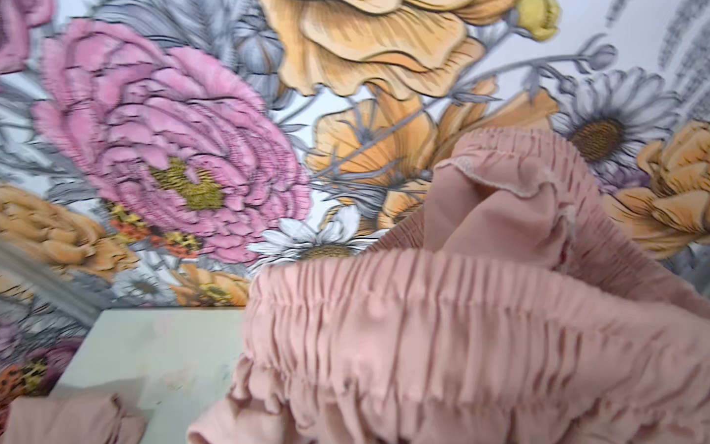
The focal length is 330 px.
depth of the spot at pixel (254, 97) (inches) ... 15.0
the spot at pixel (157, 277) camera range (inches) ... 27.5
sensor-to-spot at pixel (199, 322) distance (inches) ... 28.1
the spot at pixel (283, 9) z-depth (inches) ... 12.5
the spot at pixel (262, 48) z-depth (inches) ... 13.6
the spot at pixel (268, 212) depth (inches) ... 19.8
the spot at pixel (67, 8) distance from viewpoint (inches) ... 13.9
